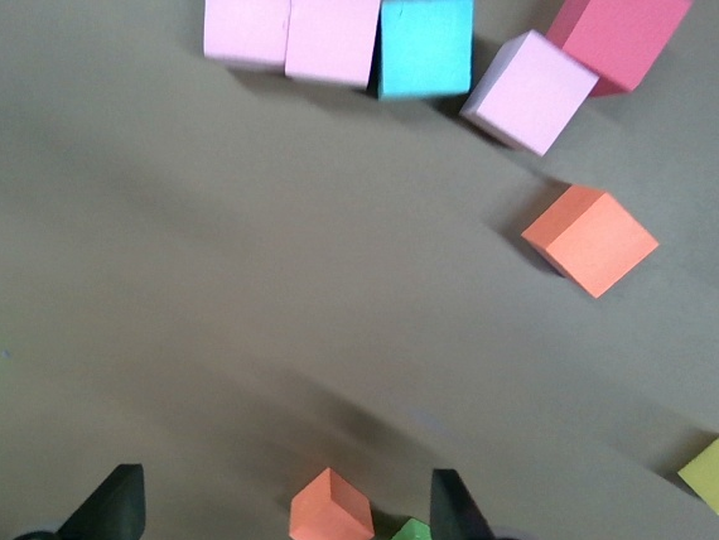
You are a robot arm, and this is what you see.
Query: Which is it in the photo: is the orange block at x=588, y=236 to the left or to the right of the lilac-pink block at x=333, y=32?
Result: right
Query: Which direction in the image, down or up, should the orange block at x=588, y=236 be moved toward the lilac-pink block at x=333, y=32?
Result: up
Query: in the frame, does the orange block at x=588, y=236 sit left or right of the pink block at x=244, y=32?
Result: right
Query: To be placed on the orange block at x=588, y=236, does the pink block at x=244, y=32 have to go down or up in the frame?
Result: down
Query: If we drive the gripper forward 15cm, do the fingertips go past the point where they'd be even with the lilac-pink block at x=333, y=32? Yes or no?
Result: no
